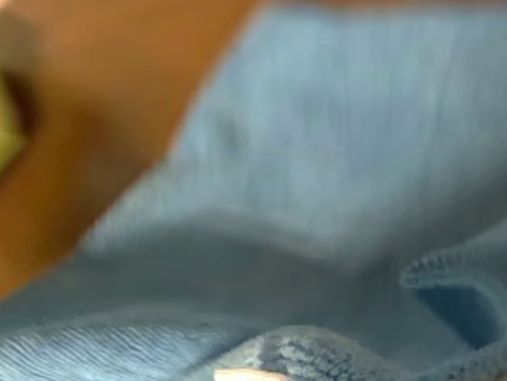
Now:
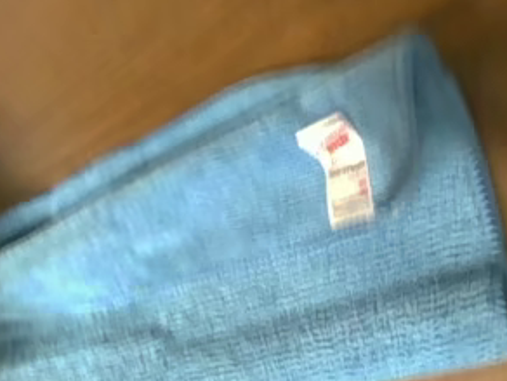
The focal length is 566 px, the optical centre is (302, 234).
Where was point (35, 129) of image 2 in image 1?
[167, 132]
